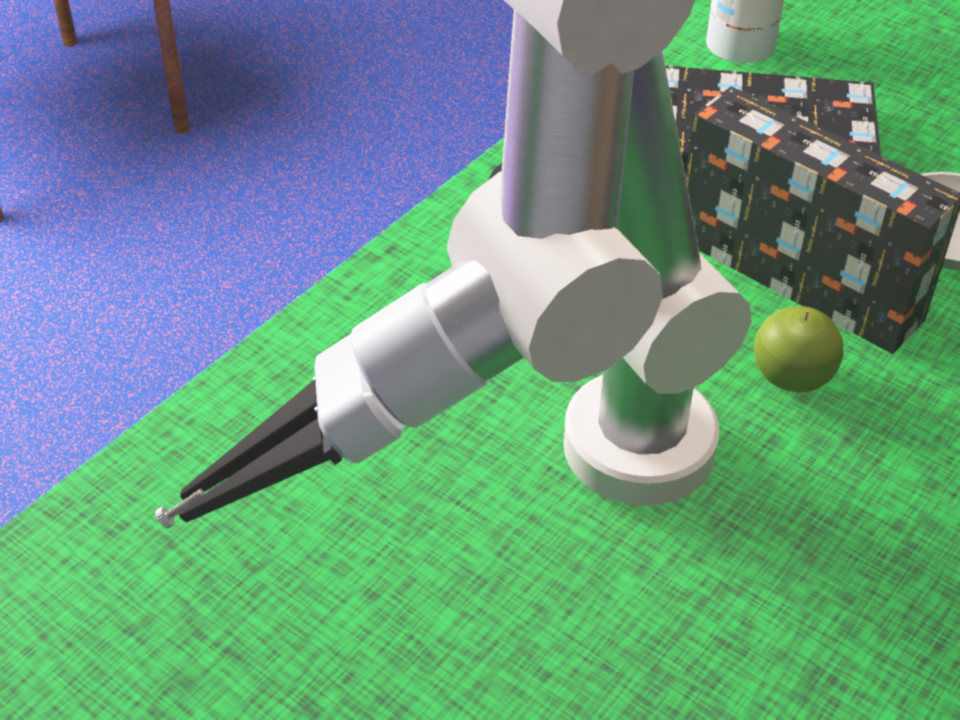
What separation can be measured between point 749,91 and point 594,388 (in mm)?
459

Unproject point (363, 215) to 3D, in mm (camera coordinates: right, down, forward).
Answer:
(-199, -247, 2490)

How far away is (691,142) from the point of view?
1.29 meters

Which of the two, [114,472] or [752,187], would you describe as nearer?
[114,472]

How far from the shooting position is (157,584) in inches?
42.86

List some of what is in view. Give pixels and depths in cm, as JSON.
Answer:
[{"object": "bolt", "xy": [169, 515], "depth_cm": 95.4}]

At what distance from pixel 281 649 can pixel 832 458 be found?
46.7 cm

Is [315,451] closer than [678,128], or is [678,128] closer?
[315,451]

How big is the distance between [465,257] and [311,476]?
33.9 cm

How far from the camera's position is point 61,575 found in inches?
43.05

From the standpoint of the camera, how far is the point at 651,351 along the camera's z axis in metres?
1.02

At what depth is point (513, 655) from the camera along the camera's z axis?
1.05m

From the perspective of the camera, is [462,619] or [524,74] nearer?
[524,74]

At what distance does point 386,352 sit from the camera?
882 mm

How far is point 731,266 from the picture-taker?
1.34 m

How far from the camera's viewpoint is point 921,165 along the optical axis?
4.783 ft

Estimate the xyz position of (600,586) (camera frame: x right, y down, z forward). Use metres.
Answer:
(0.090, 0.170, 1.091)

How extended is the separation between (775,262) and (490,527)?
0.38 meters
